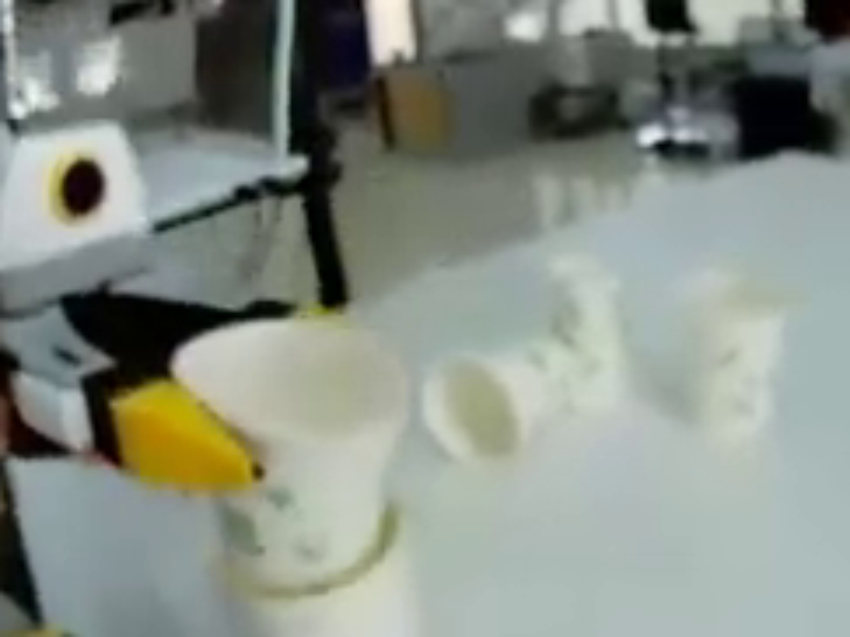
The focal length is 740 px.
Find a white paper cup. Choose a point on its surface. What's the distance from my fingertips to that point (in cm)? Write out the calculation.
Where the fingertips would meet: at (566, 628), depth ≈ 12.8 cm
White paper cup: at (487, 404), depth ≈ 42.7 cm
Forward = object depth - fingertip depth = 42.7 - 12.8 = 29.9 cm
Right of the fingertips ≈ -2.1 cm
Down from the fingertips ≈ -1.0 cm
Total distance = sqrt(forward^2 + right^2 + down^2) = sqrt(29.9^2 + (-2.1)^2 + (-1.0)^2) = 30.0 cm
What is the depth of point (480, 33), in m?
5.435
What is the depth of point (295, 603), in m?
0.213
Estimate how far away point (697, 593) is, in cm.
31.9
